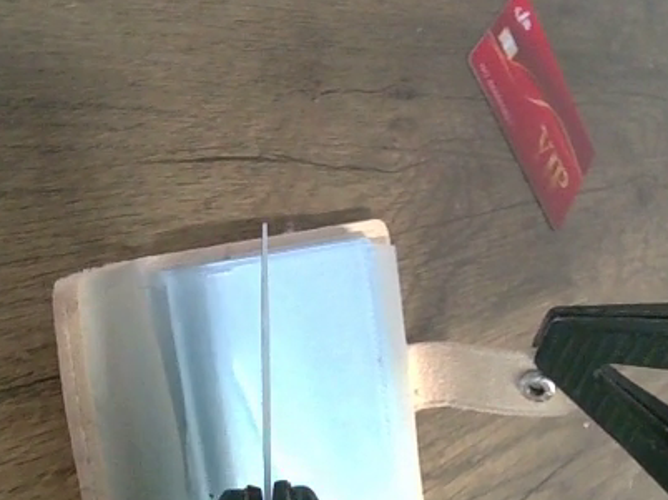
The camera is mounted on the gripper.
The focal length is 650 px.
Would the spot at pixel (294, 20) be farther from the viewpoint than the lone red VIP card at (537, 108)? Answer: No
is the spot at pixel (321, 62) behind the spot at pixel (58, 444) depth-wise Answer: Yes
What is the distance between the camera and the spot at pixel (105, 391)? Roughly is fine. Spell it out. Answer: Thirteen centimetres
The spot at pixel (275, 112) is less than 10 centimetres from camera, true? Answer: No
